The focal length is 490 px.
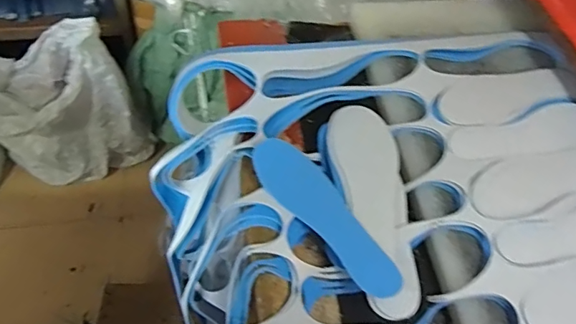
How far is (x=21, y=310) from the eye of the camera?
1.454 m

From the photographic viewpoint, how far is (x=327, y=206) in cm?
62.5

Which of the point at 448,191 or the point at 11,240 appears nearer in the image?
the point at 448,191

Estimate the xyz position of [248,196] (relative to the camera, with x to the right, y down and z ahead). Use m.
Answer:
(-0.049, 0.042, 0.597)

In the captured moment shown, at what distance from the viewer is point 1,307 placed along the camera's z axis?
1449 mm

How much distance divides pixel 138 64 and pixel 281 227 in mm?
1186

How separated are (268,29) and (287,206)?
0.388 metres

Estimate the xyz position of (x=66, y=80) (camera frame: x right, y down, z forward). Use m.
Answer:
(-0.670, -0.246, 1.470)

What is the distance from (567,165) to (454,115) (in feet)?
0.545

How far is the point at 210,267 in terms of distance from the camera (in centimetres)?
67.6

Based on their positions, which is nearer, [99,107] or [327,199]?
[327,199]

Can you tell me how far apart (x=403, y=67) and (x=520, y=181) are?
0.850ft

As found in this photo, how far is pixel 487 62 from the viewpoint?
31.85 inches

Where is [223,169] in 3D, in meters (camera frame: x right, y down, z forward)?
(-0.085, 0.010, 0.642)

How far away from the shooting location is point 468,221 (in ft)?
2.010

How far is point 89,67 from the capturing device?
1416 millimetres

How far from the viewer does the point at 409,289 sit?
59.0 centimetres

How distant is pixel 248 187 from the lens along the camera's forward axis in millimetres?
612

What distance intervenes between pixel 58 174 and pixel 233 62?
1234mm

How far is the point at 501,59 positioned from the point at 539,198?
0.280 meters

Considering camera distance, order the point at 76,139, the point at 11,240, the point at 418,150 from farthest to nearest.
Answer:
the point at 76,139 → the point at 11,240 → the point at 418,150

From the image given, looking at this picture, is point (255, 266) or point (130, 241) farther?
point (130, 241)

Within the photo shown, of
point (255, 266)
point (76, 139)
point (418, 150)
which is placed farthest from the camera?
point (76, 139)
